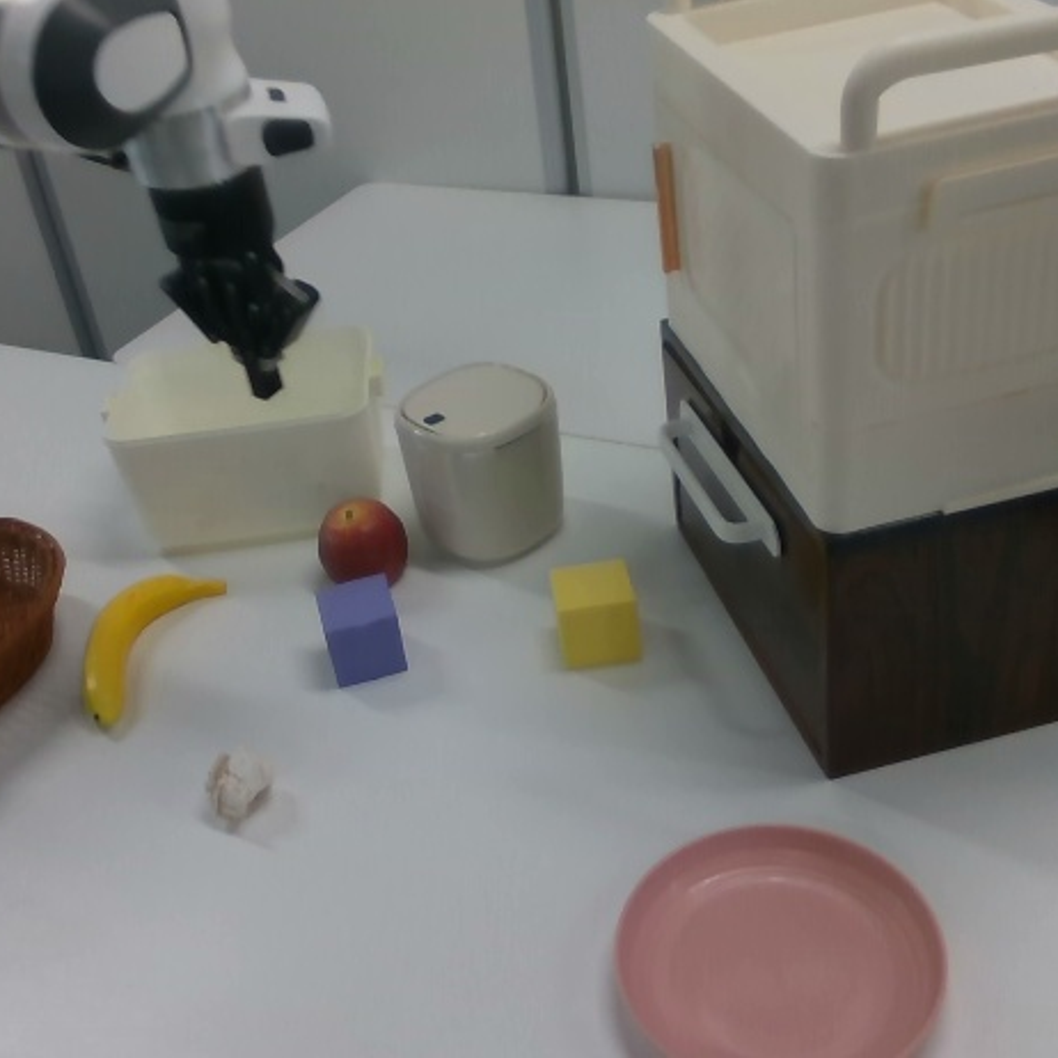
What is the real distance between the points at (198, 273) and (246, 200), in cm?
8.4
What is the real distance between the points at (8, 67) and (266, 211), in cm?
21.0
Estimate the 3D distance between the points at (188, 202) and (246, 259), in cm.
5.7
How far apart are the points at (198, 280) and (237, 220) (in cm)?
7.0
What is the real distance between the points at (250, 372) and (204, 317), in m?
0.05
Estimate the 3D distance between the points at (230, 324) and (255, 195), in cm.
10.4
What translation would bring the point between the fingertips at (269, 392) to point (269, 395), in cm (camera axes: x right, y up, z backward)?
0.2, -0.2, 1.0
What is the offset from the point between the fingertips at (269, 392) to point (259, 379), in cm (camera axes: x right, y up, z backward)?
-0.3, 0.8, 2.2
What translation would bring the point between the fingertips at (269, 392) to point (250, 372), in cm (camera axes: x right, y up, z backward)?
-0.9, 1.3, 2.1
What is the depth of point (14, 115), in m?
0.76
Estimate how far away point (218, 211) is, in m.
0.89
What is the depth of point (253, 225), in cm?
90.9
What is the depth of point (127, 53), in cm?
75.8
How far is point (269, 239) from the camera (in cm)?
92.5
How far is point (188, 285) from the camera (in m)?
0.98
